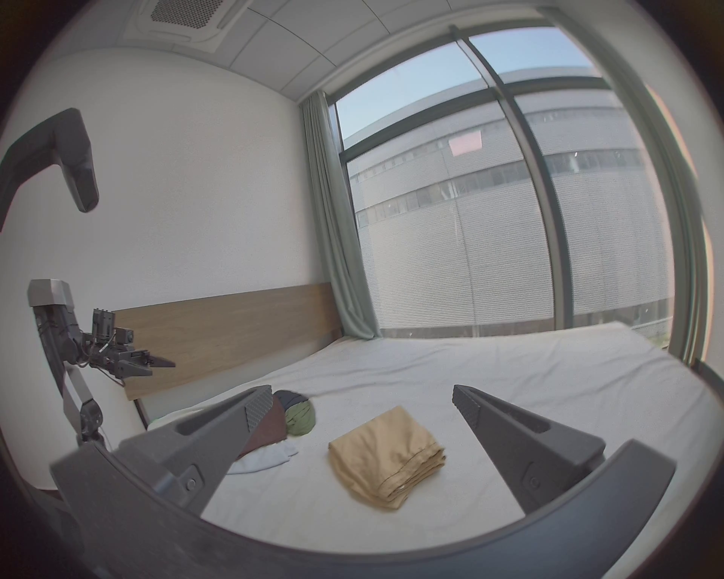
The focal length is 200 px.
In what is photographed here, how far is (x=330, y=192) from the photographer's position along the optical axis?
150.5cm

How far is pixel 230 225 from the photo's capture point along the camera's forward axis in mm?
1022

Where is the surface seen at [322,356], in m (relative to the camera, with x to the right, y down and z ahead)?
(-0.249, 0.423, 1.217)

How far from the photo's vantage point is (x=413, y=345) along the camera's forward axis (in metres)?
1.184

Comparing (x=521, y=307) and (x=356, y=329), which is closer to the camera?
(x=521, y=307)

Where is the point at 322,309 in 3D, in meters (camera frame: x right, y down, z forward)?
(-0.299, 0.147, 1.517)

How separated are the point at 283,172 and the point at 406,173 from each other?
996 mm

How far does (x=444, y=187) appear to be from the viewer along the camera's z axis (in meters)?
1.220

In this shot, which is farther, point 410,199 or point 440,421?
point 410,199

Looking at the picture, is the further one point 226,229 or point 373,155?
point 373,155

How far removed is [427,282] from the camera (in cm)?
136.1

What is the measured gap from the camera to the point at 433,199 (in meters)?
1.274

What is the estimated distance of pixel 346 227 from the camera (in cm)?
146.3

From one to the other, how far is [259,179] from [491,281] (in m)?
1.759

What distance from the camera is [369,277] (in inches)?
63.19

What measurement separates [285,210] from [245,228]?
39.2 cm

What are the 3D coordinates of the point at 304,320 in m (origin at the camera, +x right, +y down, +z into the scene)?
(-0.401, 0.212, 1.361)

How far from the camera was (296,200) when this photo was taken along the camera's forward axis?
1.490 m

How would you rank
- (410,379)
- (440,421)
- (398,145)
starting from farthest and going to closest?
(398,145) → (410,379) → (440,421)

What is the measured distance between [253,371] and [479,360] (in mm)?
1193

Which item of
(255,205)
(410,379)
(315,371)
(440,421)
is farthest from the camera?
(255,205)

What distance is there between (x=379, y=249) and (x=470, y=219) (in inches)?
28.03

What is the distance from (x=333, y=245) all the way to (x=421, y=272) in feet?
2.310
